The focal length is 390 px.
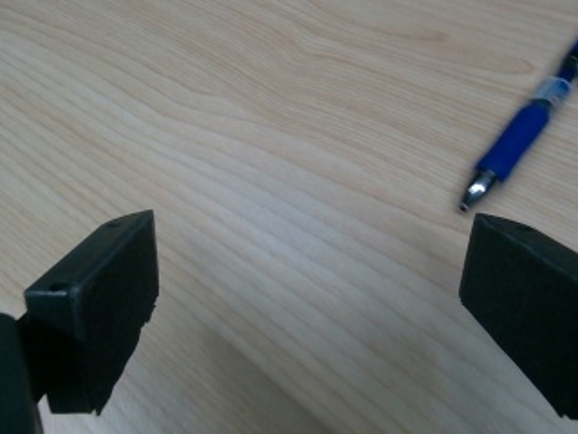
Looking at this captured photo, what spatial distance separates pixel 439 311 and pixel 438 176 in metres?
0.052

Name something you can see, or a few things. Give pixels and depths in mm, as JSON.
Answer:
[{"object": "blue ballpoint pen", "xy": [542, 100], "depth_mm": 153}]

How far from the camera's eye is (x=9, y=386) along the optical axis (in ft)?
0.159

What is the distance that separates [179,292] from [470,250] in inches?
3.36

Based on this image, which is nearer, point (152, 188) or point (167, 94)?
point (152, 188)

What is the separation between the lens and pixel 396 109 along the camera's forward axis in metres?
0.167

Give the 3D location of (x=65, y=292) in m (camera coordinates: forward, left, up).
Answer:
(0.060, 0.035, -0.012)

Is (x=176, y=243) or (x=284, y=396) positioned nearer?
(x=284, y=396)

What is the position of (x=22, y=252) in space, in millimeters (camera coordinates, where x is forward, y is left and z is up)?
(134, 95, -13)

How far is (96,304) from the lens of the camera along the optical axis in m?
0.066

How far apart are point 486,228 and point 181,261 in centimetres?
9.1

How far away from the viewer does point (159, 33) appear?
0.203m

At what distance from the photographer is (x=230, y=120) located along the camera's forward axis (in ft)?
0.545

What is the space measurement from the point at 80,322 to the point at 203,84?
0.142 meters

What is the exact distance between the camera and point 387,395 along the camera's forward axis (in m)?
0.108

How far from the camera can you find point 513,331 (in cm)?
8.2

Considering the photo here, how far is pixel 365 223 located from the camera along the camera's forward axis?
137 millimetres

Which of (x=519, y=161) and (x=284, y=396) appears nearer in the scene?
(x=284, y=396)
